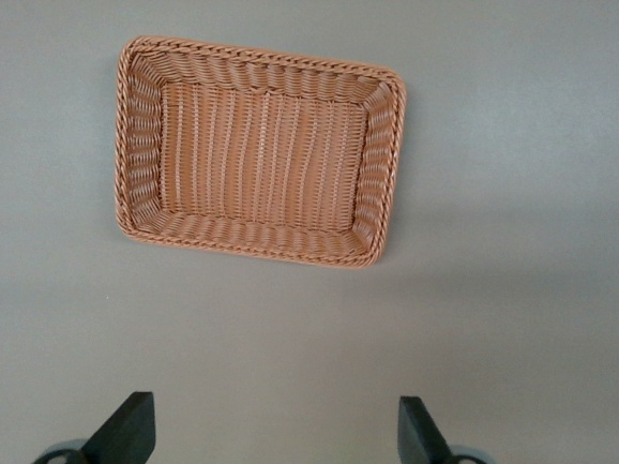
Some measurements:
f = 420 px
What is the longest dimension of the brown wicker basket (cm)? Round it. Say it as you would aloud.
thirty-four centimetres
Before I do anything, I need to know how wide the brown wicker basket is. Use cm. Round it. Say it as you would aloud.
twenty-five centimetres
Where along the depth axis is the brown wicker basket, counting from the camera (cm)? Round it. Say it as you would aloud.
fifty-six centimetres
